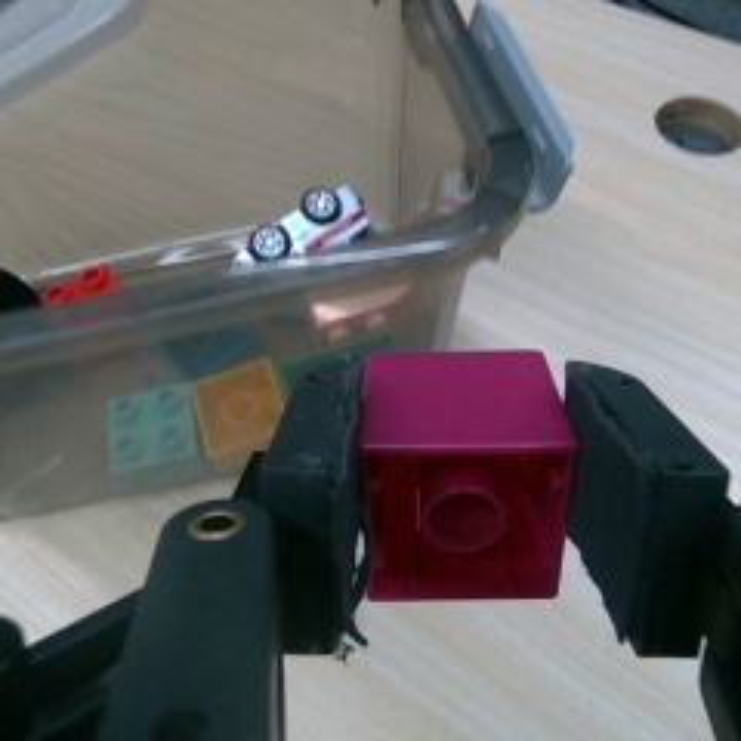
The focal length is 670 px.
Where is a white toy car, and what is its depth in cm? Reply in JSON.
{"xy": [328, 223], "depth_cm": 27.7}
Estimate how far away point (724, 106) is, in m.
0.38
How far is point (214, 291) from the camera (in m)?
0.15
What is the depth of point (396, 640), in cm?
23.3
